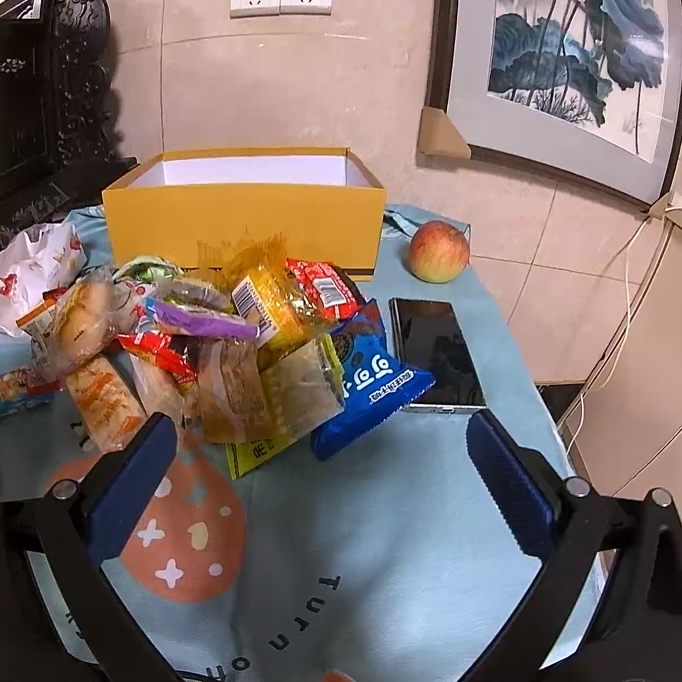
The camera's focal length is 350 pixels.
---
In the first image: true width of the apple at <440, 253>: 8 centimeters
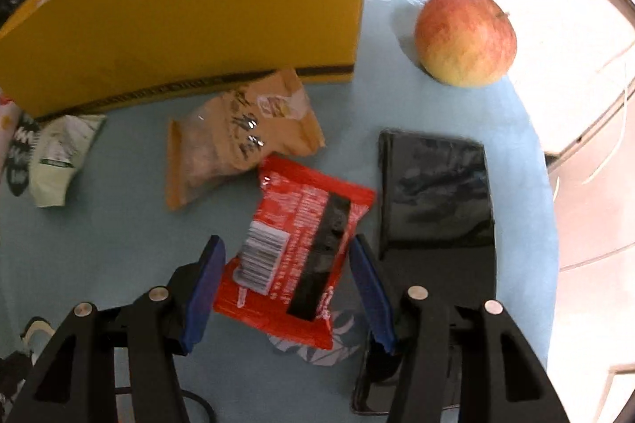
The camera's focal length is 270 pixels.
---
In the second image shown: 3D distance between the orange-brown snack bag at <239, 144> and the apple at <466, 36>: 15 centimeters
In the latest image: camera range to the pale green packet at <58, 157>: 15 centimeters
